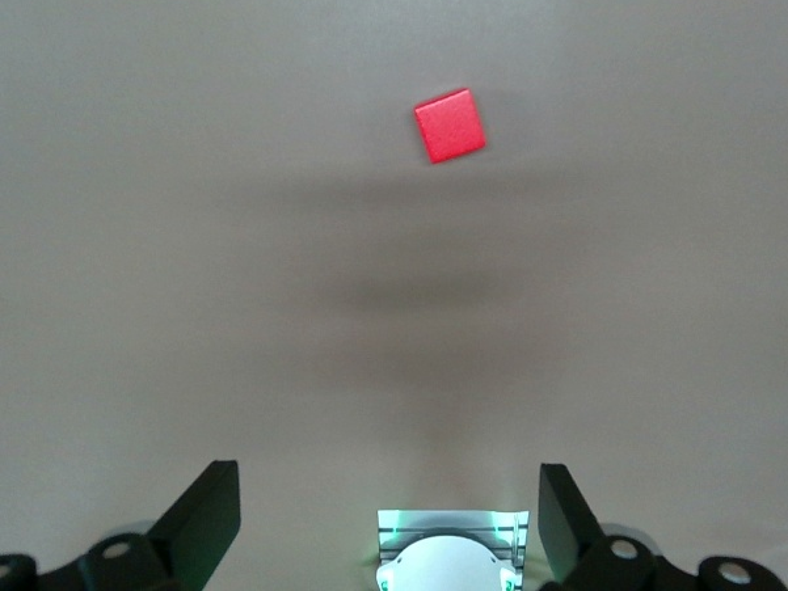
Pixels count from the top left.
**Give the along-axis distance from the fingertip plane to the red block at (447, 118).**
about 27.6 cm

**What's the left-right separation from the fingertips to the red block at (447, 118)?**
right 3.0 cm

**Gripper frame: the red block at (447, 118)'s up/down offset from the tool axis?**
up 17.5 cm

